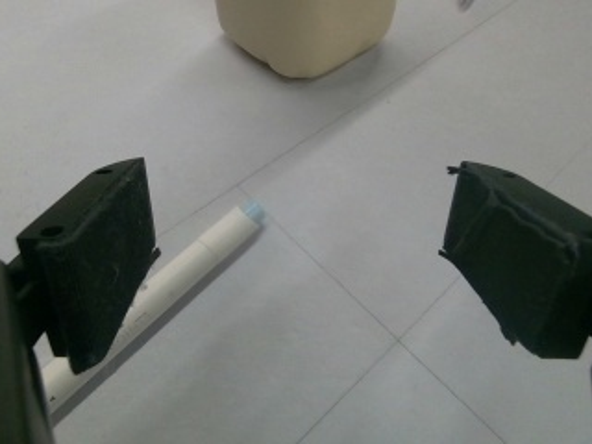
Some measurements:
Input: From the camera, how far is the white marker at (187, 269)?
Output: Roughly 5.7 inches.
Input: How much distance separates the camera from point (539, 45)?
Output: About 9.6 inches.
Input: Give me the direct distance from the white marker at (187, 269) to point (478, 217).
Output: Looks like 3.8 inches.
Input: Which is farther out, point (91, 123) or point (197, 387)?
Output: Point (91, 123) lies farther out.
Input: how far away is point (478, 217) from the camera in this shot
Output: Estimated at 3.5 inches.
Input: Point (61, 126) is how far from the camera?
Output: 7.6 inches or so.
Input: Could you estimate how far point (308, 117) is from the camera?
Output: The camera is 8.0 inches from point (308, 117).
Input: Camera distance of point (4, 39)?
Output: Depth: 9.1 inches.
